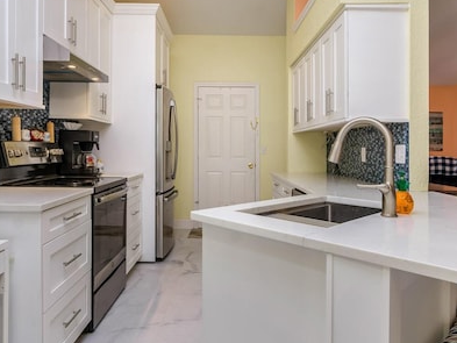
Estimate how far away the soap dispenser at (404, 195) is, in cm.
129.1
